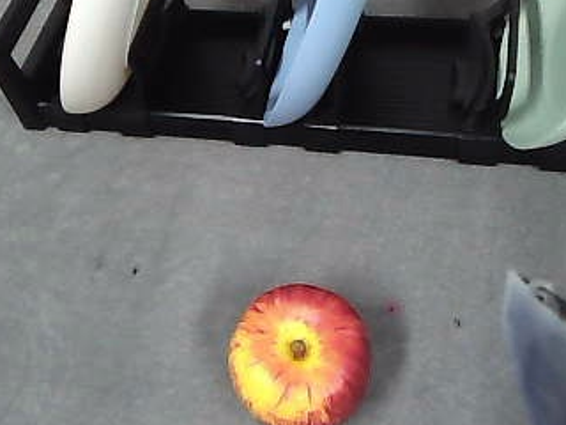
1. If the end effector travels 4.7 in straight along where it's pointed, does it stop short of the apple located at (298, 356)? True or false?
true
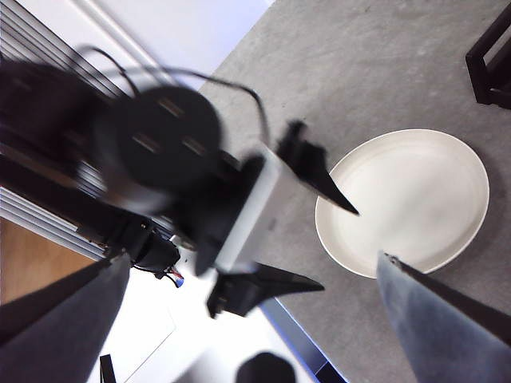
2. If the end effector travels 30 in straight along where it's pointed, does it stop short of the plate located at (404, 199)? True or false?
false
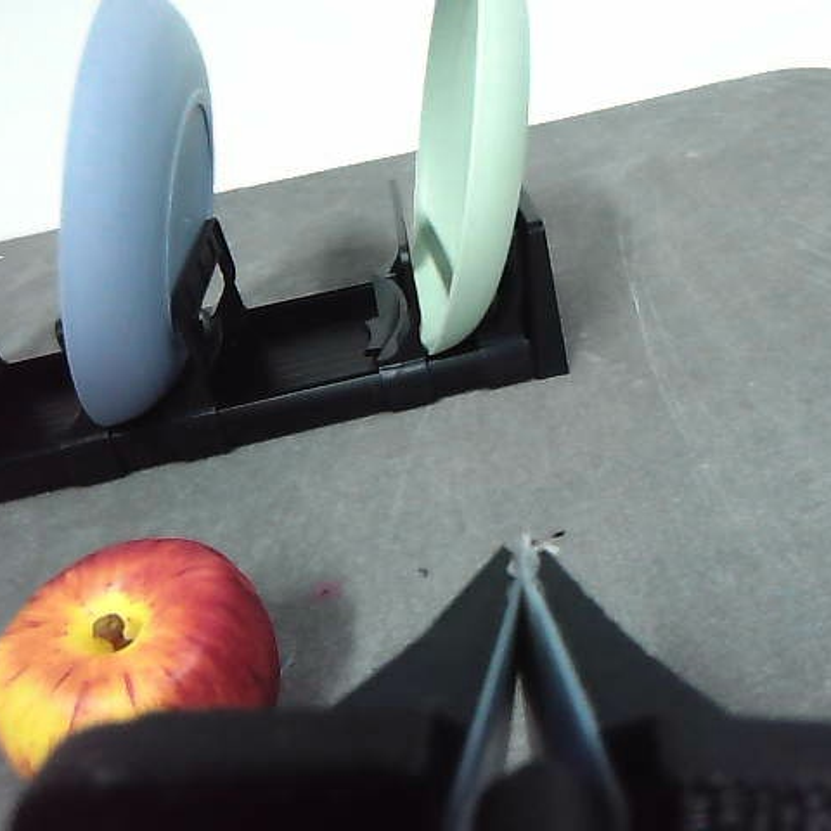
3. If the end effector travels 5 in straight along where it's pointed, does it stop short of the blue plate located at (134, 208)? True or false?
true
